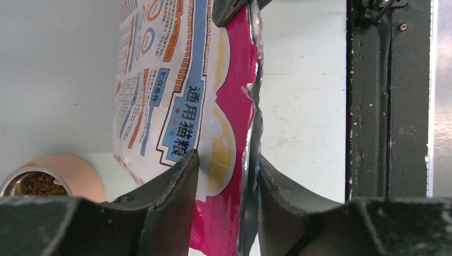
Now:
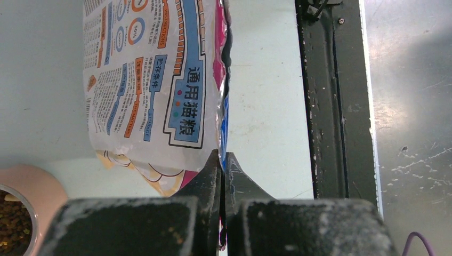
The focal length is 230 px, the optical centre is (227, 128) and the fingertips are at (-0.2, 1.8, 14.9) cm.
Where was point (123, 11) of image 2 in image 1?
[142, 20]
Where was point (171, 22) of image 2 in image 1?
[180, 37]
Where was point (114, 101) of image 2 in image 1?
[128, 110]
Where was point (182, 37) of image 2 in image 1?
[188, 53]
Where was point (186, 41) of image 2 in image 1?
[191, 58]
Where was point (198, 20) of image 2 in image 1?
[205, 40]
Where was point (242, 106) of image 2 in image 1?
[274, 118]
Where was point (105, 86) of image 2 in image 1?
[125, 93]
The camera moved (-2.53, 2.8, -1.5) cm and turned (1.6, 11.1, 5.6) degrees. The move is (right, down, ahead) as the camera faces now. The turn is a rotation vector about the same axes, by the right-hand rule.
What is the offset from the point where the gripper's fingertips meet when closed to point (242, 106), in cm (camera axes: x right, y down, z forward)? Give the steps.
Match in image 1: (274, 118)
Lens distortion: small
Corrected for the turn = (274, 118) rotated by (-1.6, -11.1, -5.6) degrees = (228, 122)
Parallax in y = 122 - 106 = 16 px
Pixels from centre = 122 - 128 = -6 px
Depth = (focal length * move down - pixels from centre * move ahead) / parallax = (230 * 2.8 - (-6) * (-1.5)) / 16 = (644 - 9) / 16 = 635 / 16 = 39.7 cm
Right of the camera = (x - centre x) * depth / focal length = (242 - 227) * 39.7 / 230 = 2.6 cm
Down from the camera = (y - centre y) * depth / focal length = (106 - 128) * 39.7 / 230 = -3.8 cm
Offset = (right, down, depth) - fingertips = (2.6, -3.8, 39.7) - (-0.2, 1.8, 14.9) = (2.8, -5.6, 24.8) cm
If I closed now, would that point be between the fingertips? no
